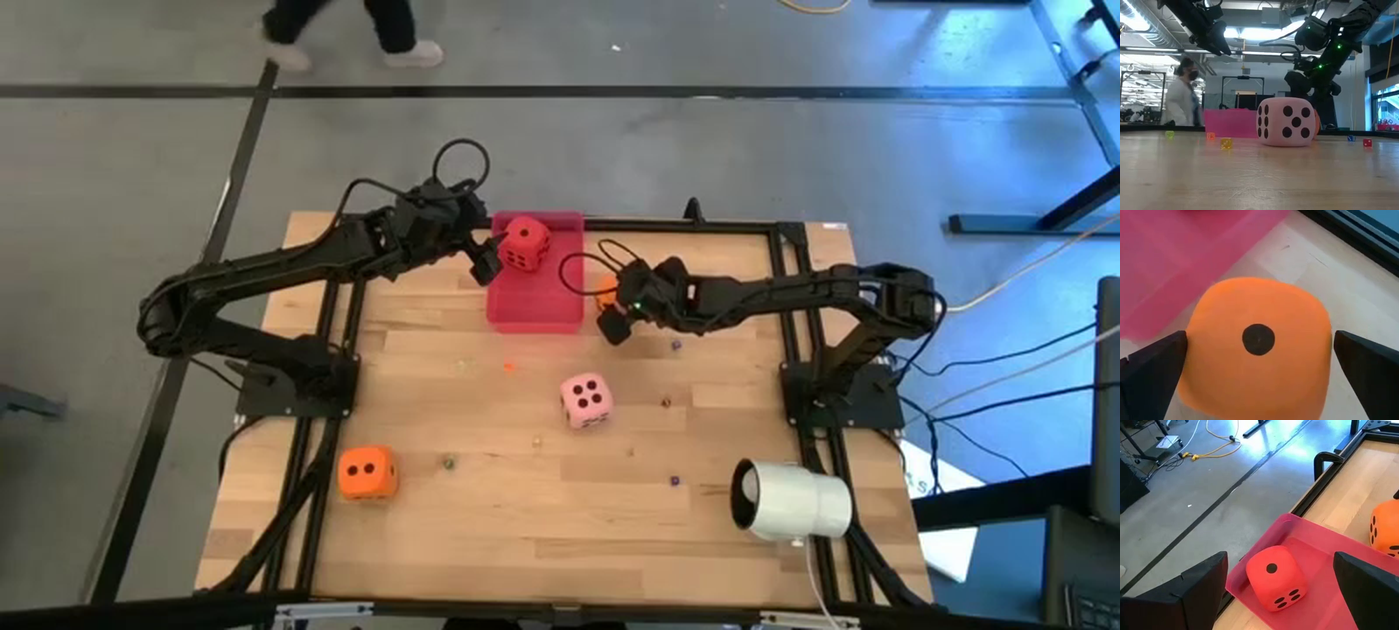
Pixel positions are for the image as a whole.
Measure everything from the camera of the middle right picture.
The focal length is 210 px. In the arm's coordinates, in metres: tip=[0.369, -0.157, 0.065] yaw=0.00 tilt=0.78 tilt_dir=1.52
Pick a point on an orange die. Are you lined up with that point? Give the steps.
Orange die: at (1257, 344)
Spot straight below the gripper: (1262, 341)
Error right in the picture ≈ -0.002 m
Error up in the picture ≈ -0.002 m
Picture right, in the arm's axes = (cos(yaw), sin(yaw)) = (cos(0.00), sin(0.00)) = (1.000, 0.000)
Picture up, in the arm's axes = (-sin(yaw), cos(yaw)) = (0.000, 1.000)
Move = error right × picture right + error up × picture up = -0.002 × (1.000, 0.000) + (-0.002) × (0.000, 1.000) = (-0.002, -0.002) m
New position = tip + move = (0.369, -0.157) + (-0.002, -0.002) = (0.367, -0.159) m
Distance to move = √((-0.002)² + (-0.002)²) = 0.003 m
Lined up (within 0.02 m)? 0.003 < 0.02, so yes
